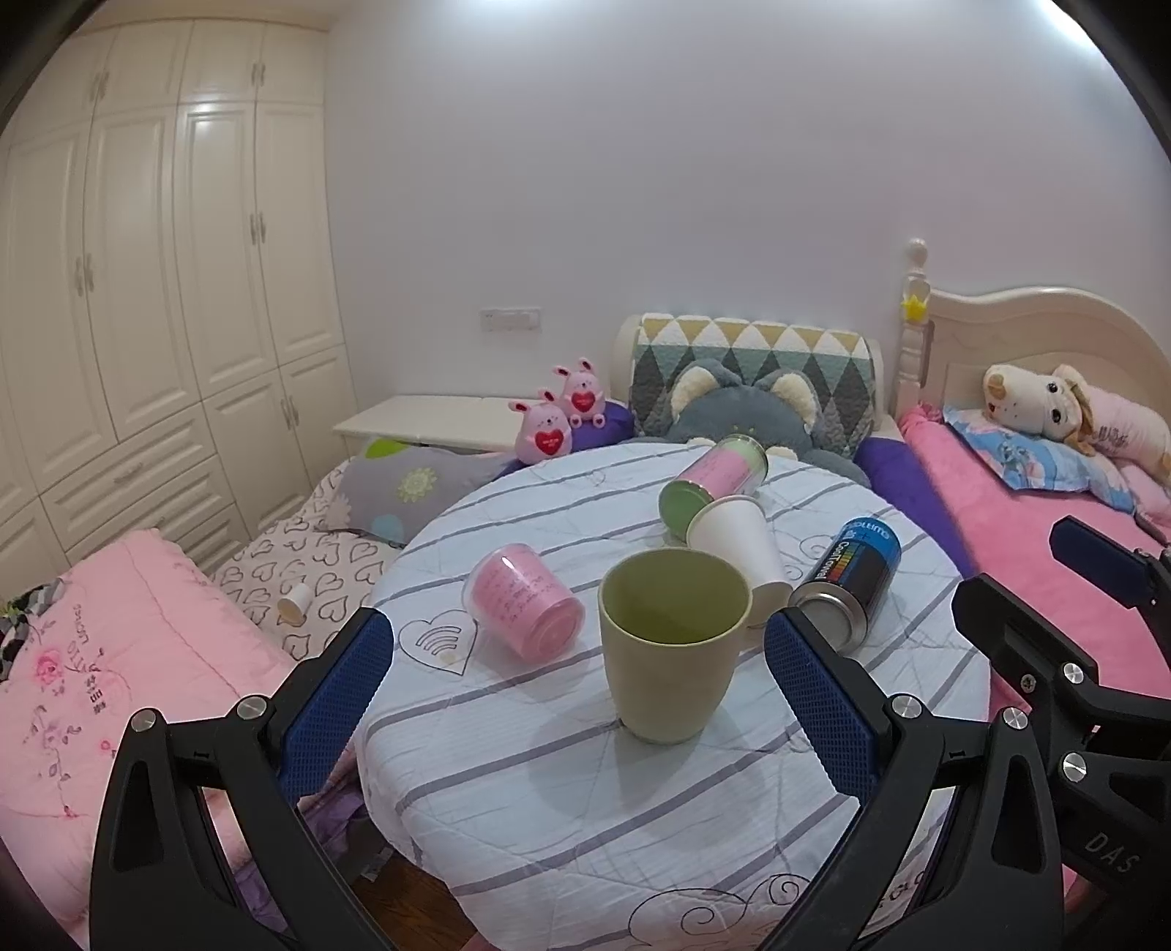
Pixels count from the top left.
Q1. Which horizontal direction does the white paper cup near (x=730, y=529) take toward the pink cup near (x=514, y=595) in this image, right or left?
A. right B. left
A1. B. left

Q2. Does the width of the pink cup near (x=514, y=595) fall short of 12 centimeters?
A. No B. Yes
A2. B. Yes

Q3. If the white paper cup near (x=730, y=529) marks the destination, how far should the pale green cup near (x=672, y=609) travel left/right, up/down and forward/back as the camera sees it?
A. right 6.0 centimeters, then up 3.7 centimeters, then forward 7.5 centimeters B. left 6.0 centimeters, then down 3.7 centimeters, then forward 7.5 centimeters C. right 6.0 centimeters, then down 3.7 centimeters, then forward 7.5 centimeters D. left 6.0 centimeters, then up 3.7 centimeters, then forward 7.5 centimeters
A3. A. right 6.0 centimeters, then up 3.7 centimeters, then forward 7.5 centimeters

